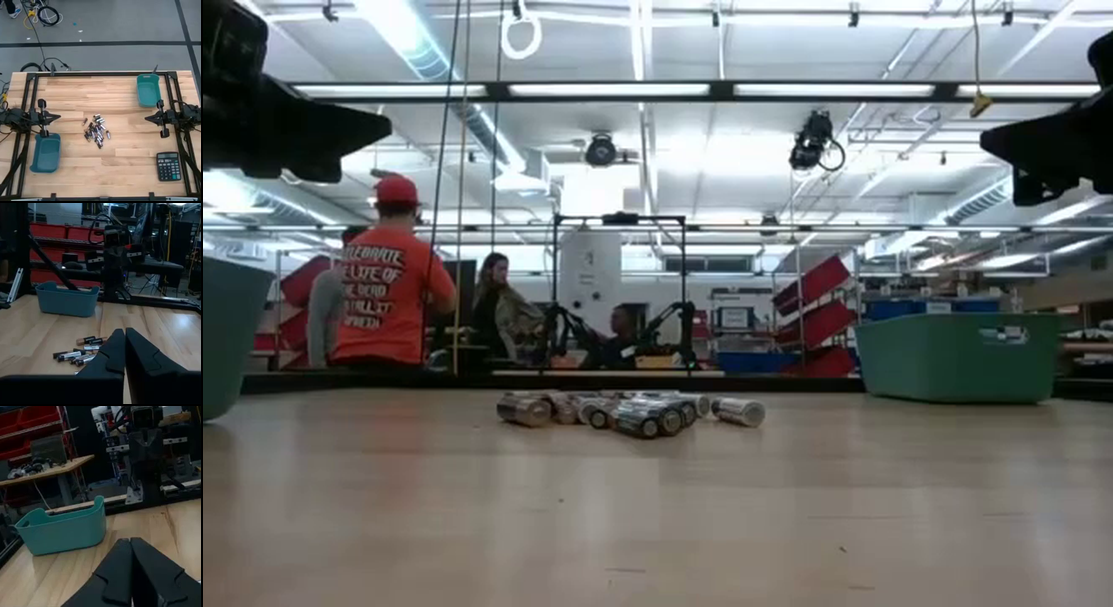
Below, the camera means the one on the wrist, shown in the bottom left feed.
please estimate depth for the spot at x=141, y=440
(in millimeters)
559 millimetres.
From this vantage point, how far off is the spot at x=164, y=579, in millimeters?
71 millimetres.
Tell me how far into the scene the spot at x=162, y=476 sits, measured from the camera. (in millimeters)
756 millimetres.
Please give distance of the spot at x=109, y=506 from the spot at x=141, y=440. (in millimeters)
281 millimetres.
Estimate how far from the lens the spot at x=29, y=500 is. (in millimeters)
3673 millimetres.
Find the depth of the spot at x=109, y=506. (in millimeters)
798 millimetres.
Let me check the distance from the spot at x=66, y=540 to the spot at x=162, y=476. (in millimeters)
335 millimetres.
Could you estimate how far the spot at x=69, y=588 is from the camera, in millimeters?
465 millimetres.
